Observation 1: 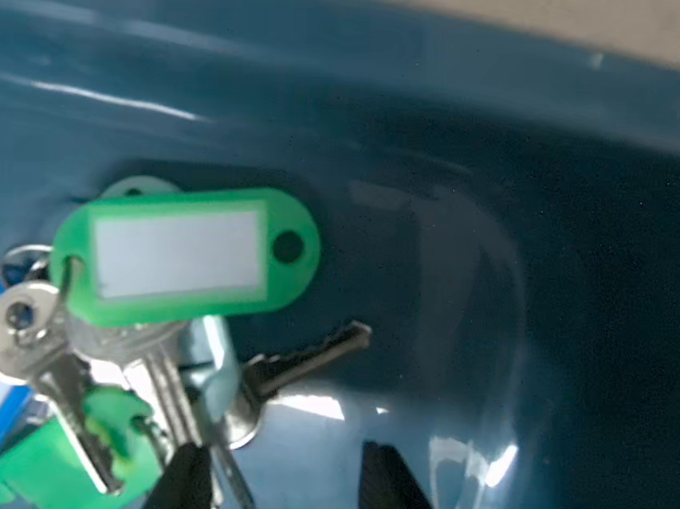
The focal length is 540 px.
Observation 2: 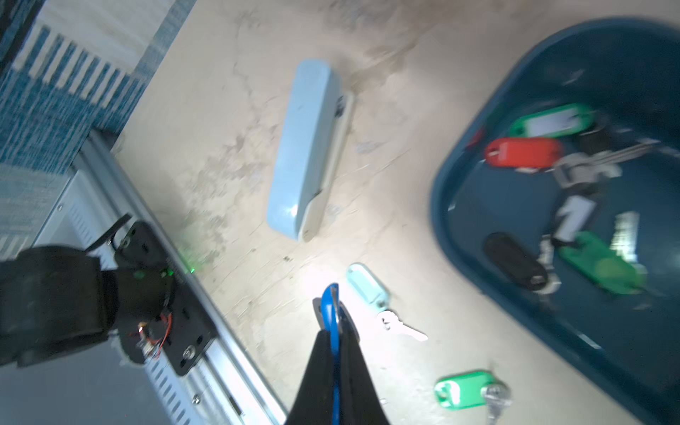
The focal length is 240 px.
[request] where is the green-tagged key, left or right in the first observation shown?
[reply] Left
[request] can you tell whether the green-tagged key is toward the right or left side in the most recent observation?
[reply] Right
